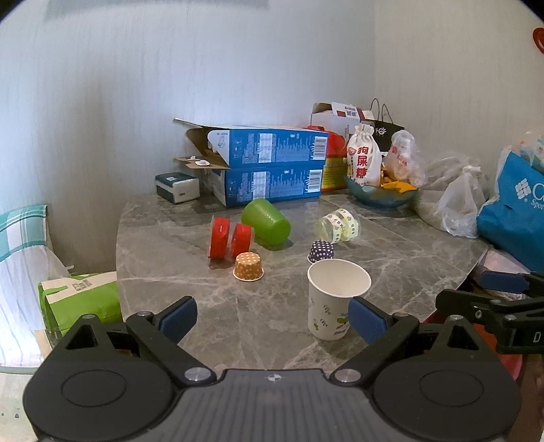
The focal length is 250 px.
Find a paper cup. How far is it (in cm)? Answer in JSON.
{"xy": [334, 299], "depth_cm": 24.0}
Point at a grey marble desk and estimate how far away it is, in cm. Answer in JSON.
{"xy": [190, 231], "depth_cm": 52.7}
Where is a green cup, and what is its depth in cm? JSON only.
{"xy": [267, 221], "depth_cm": 46.6}
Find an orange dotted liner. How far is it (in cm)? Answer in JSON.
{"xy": [248, 267], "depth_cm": 37.6}
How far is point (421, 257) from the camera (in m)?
0.467
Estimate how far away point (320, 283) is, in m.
0.284
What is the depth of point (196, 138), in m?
0.751
